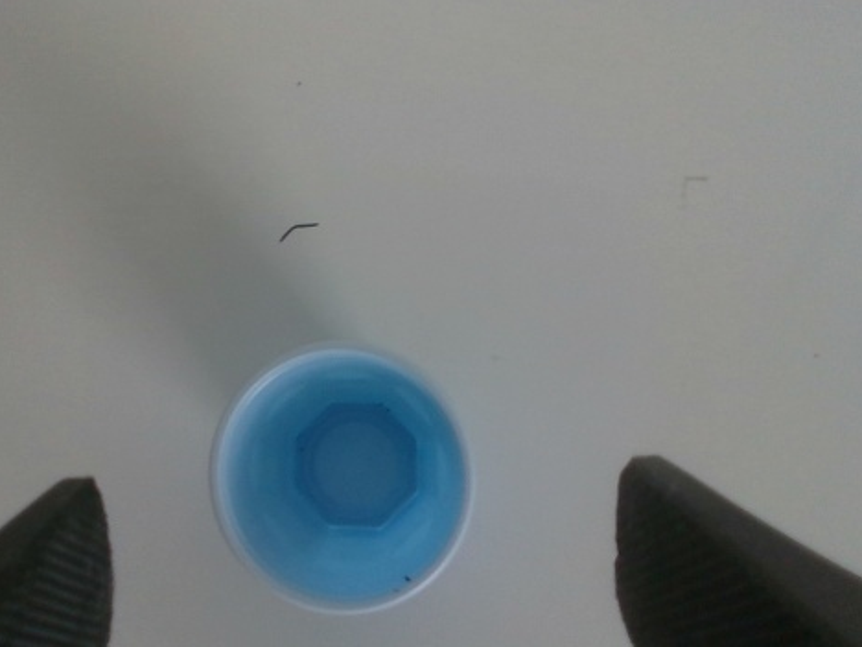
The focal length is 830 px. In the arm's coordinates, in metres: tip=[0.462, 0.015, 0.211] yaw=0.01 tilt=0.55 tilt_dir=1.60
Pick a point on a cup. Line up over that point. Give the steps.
Cup: pixel (339, 472)
Going straight down, the gripper lands at: (365, 498)
Offset right in the image ≈ -0.009 m
Offset up in the image ≈ 0.010 m
Image right, in the arm's axes = (cos(yaw), sin(yaw)) = (cos(0.01), sin(0.01)) = (1.000, 0.010)
Image up, in the arm's axes = (-sin(yaw), cos(yaw)) = (-0.010, 1.000)
Move = offset right · image right + offset up · image up = -0.009 · (1.000, 0.010) + 0.010 · (-0.010, 1.000) = (-0.009, 0.010) m
Goal = tip + move = (0.462, 0.015) + (-0.009, 0.010) = (0.453, 0.025) m
Length of the move = √((-0.009)² + 0.010²) = 0.013 m
Lined up before the move (within 0.02 m)? 0.013 < 0.02, so yes
